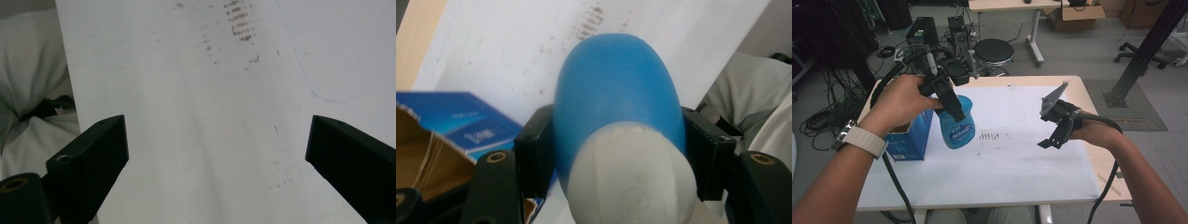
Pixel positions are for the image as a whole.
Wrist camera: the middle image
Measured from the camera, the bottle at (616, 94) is 7.7 cm away.
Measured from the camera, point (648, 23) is 34.9 cm away.
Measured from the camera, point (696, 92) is 35.6 cm away.
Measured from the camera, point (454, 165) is 31.4 cm away.
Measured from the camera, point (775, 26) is 86.6 cm away.
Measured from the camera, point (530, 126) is 8.2 cm away.
